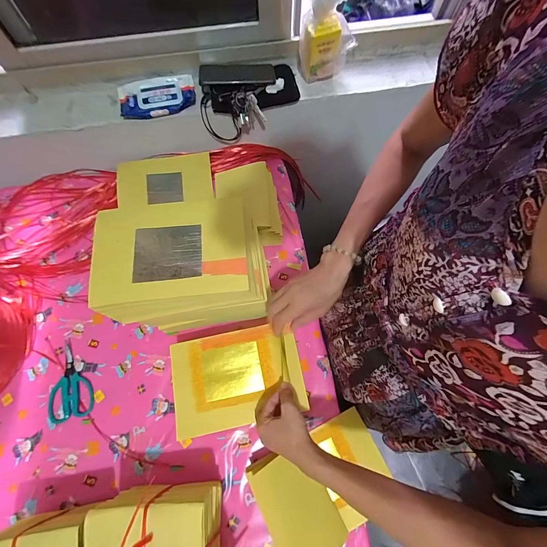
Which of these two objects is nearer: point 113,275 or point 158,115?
point 113,275

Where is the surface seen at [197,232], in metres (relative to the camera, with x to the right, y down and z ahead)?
(-0.119, -0.064, 0.450)

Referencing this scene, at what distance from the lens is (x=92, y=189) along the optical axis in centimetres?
74.6

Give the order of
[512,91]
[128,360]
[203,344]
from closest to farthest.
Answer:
[512,91], [203,344], [128,360]

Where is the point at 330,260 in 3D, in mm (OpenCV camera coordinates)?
(86, -19, 432)

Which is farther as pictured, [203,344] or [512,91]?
[203,344]

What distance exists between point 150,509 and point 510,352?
48.4 cm

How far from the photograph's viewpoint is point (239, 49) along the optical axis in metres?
0.642

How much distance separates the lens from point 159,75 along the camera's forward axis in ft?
2.191

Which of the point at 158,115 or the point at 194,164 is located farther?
the point at 194,164

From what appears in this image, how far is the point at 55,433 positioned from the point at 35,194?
1.890ft

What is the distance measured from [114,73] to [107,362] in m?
0.648

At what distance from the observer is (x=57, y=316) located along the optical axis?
632 mm

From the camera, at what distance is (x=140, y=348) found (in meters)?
0.606

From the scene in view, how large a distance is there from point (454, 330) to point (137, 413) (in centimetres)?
57.7

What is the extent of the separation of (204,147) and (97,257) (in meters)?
0.463

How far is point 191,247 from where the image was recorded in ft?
1.455

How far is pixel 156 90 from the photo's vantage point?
66.2 cm

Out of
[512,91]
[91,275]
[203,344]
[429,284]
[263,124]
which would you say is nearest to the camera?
[512,91]

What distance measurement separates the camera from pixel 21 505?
1.677 feet

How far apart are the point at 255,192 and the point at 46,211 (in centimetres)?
55.9

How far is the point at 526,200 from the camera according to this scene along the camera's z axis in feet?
0.572

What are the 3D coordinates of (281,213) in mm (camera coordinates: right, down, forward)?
(21, -150, 717)
